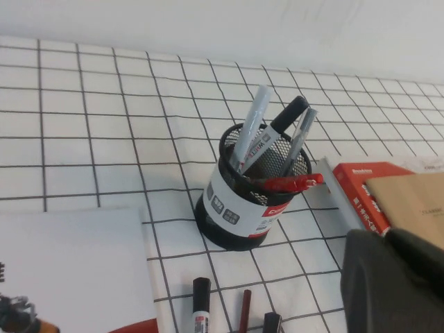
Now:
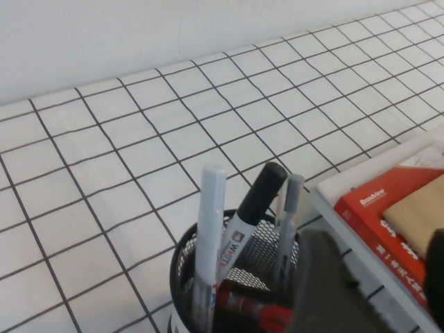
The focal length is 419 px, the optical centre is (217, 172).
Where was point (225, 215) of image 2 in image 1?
[260, 127]
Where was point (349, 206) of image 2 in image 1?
[343, 170]
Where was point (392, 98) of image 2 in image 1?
[404, 136]
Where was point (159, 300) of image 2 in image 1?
[196, 184]
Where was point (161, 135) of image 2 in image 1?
[226, 101]
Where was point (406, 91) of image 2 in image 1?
[418, 136]
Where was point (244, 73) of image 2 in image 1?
[297, 85]
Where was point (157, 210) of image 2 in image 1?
[210, 139]
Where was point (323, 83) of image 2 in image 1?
[354, 110]
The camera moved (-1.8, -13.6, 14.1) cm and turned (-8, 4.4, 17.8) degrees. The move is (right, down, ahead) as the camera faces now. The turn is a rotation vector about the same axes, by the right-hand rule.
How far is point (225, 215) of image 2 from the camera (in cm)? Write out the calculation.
In image 1: (260, 127)
Lens distortion: small
Corrected for the turn = (260, 127) rotated by (8, -4.4, -17.8) degrees = (204, 61)
Shift in y = 61 - 215 = -154 px
Pixels from centre = 61 - 172 = -111 px
Depth = (focal length · move down - pixels from centre · move ahead) / shift = (419 · (-13.6) - (-111) · 14.1) / (-154) = (-5698.4 - (-1565.1)) / (-154) = -4133.3 / (-154) = 26.8 cm
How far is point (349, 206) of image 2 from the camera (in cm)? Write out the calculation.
In image 1: (343, 170)
Lens distortion: small
Corrected for the turn = (343, 170) rotated by (8, -4.4, -17.8) degrees = (295, 79)
Shift in y = 79 - 206 = -127 px
Pixels from centre = 79 - 172 = -93 px
Depth = (focal length · move down - pixels from centre · move ahead) / shift = (419 · (-13.6) - (-93) · 14.1) / (-127) = (-5698.4 - (-1311.3)) / (-127) = -4387.1 / (-127) = 34.5 cm
